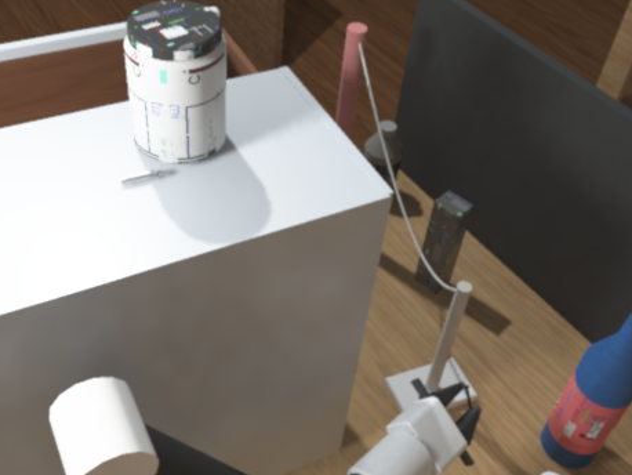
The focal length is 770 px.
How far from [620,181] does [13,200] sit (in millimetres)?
792

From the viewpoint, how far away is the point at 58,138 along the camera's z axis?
2.421 feet

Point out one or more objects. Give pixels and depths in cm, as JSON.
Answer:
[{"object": "jar", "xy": [177, 80], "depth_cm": 65.4}, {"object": "box", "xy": [443, 240], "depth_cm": 118.6}]

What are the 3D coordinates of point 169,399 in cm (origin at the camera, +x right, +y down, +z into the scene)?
(-14.8, 16.3, 77.2)

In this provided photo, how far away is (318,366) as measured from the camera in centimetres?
86.9

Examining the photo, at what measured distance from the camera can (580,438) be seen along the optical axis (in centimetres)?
101.0

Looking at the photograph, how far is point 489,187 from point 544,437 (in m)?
0.423

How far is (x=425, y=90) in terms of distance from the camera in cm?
134.0

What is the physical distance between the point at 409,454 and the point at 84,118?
1.550 ft

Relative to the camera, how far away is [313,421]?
3.137 ft

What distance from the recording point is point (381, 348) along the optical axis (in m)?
1.178

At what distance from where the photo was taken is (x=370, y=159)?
1346mm

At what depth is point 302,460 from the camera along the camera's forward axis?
1016mm

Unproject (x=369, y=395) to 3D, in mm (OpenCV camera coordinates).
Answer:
(77, 228, 1115)
